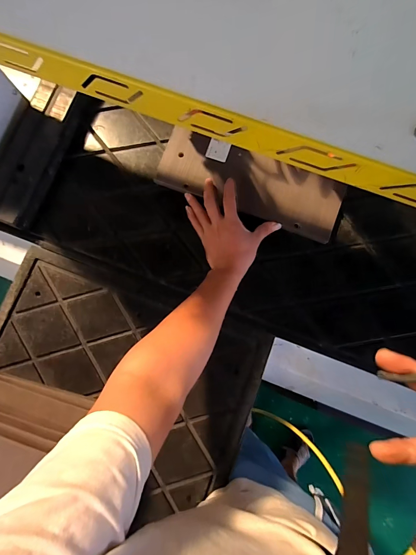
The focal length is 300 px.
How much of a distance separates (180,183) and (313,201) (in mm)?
254

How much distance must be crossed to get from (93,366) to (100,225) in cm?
26.4

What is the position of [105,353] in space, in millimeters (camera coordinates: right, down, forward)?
(-188, 139, 540)

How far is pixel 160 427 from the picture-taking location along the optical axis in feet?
0.962

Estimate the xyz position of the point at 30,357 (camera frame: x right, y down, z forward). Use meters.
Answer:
(-0.322, 0.145, 0.536)

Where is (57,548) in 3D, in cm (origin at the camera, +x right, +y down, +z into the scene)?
(-9.2, 16.6, 18.2)

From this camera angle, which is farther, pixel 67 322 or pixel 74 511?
pixel 67 322

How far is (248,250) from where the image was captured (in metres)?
0.523

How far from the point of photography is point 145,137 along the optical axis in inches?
23.73

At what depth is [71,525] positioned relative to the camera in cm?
19.3

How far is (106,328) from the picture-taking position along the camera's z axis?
548 mm

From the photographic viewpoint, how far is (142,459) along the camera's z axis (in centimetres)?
25.5

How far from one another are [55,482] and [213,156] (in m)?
0.535

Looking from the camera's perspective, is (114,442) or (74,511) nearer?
(74,511)

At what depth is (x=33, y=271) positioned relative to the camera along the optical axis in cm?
56.4

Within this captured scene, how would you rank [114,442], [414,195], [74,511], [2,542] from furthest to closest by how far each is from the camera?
[414,195] → [114,442] → [74,511] → [2,542]

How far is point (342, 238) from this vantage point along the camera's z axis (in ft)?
1.833

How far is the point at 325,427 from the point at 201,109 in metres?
1.399

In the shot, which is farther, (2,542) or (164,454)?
(164,454)

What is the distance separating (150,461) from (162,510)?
0.319m

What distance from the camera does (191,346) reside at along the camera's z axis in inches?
15.00

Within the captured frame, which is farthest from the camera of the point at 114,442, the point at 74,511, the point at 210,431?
the point at 210,431

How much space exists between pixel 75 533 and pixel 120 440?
0.064 meters
